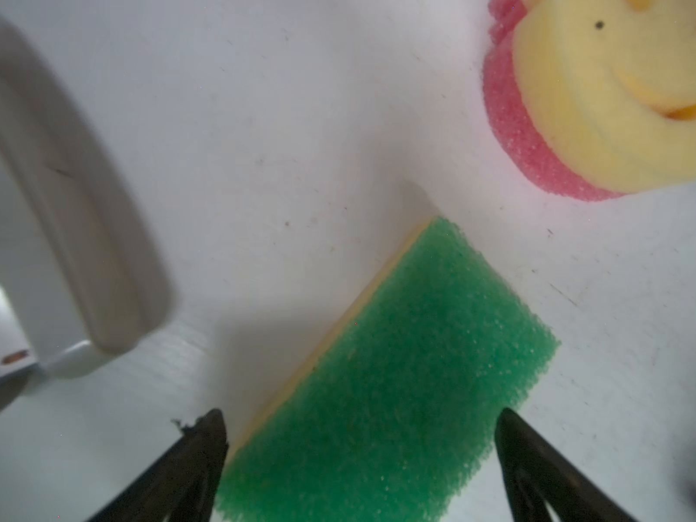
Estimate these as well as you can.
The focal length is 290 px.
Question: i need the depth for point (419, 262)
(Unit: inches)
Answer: Its depth is about 4.0 in.

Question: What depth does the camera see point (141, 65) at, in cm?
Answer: Close to 10.3 cm.

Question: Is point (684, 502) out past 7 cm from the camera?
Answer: yes

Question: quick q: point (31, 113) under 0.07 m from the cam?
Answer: no

